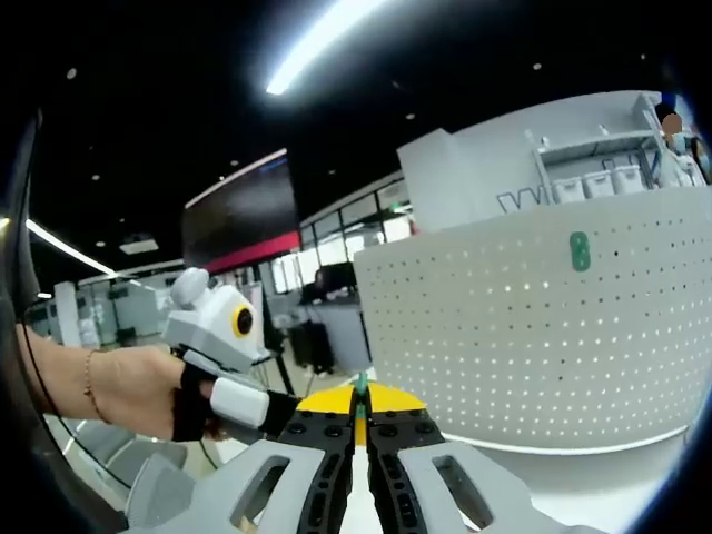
hey which is further back, point column 300, row 275 or point column 514, row 129 point column 300, row 275
For this image, determine the depth of point column 224, row 254. Give it in metres. No need to be exact. Just the number. 0.7
Work out which of point column 474, row 383 and point column 361, row 106 is closer to the camera. point column 474, row 383
For this image, determine the depth of point column 488, row 124. Give it in metres. No need to be exact. Just the number. 2.1
How far away does point column 315, row 302 sit from the point where this was shot? Give it in metres. No need to be exact. Just the number. 2.9
Estimate the distance that separates point column 315, row 302 and point column 488, row 124. Give it in metres. No need to be exact. Just the number. 3.1
